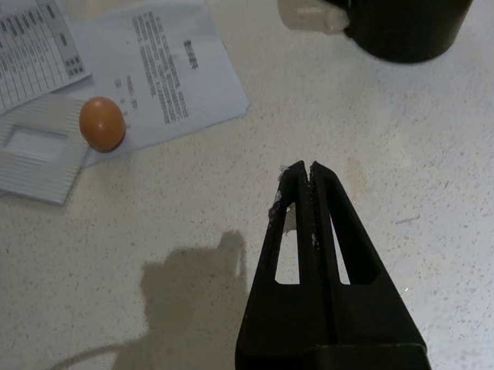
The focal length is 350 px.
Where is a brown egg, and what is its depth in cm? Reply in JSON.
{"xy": [102, 120], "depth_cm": 37.2}
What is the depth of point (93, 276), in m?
0.351
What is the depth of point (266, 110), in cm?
40.8
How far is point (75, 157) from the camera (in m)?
0.396
